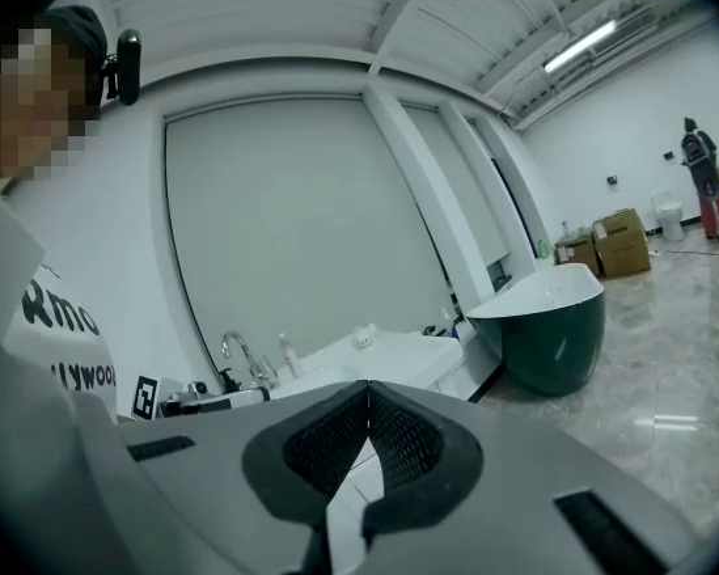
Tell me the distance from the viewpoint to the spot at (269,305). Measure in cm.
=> 92.9 centimeters
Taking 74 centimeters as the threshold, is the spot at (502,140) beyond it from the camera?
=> yes
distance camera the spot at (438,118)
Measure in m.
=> 1.683 meters
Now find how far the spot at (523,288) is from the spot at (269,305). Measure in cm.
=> 164.8 centimeters
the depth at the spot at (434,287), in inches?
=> 52.1 inches
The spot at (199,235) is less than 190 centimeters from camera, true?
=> yes
